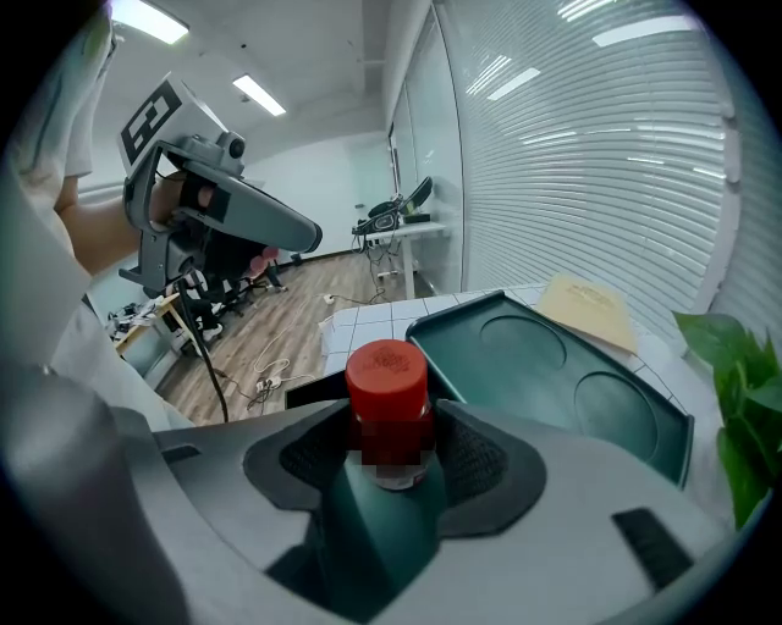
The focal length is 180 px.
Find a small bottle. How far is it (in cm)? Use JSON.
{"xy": [392, 435], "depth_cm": 7.0}
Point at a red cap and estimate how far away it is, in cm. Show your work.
Position in the image: (386, 371)
Opposite edges: (347, 381), (426, 379)
Size in pixels = sqrt((426 - 347)**2 + (381 - 379)**2) = 79 px
Physical size ~ 2.9 cm
Distance from the camera = focal length * physical size / size in pixels = 180 * 2.9 / 79 = 6.6 cm
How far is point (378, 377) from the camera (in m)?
0.063
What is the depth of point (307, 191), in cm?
333.7
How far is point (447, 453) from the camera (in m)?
0.073
